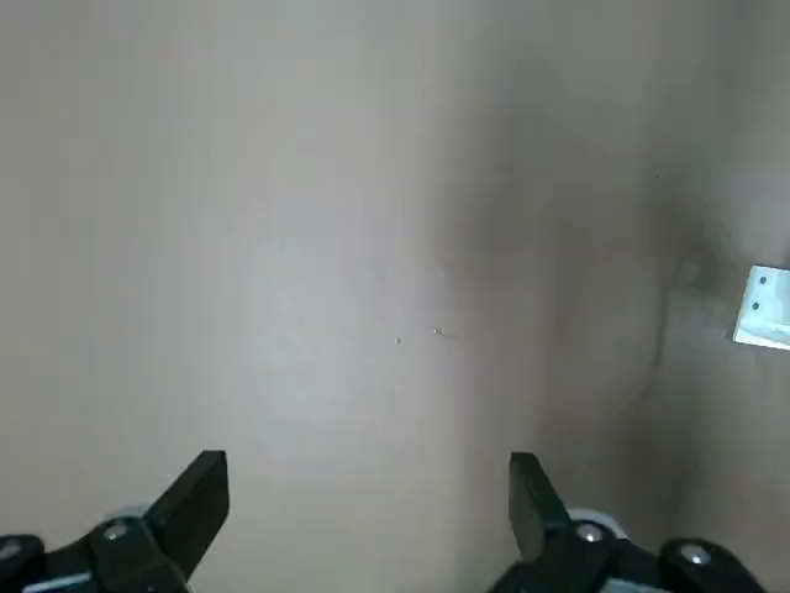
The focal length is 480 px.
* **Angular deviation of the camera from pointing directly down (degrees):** 9 degrees
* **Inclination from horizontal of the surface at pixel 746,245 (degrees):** 0 degrees
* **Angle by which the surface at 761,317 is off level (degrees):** 74 degrees
